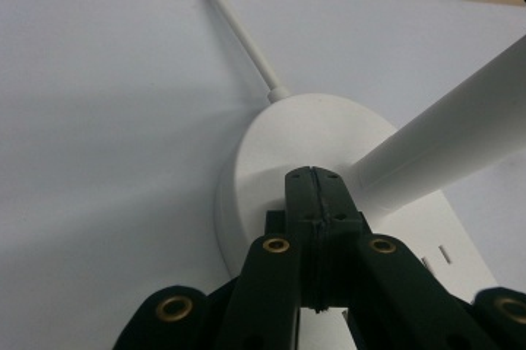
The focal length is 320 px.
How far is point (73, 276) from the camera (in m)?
0.10
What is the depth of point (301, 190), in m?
0.09
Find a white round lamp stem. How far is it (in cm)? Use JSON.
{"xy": [522, 99], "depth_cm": 6.5}
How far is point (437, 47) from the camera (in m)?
0.28
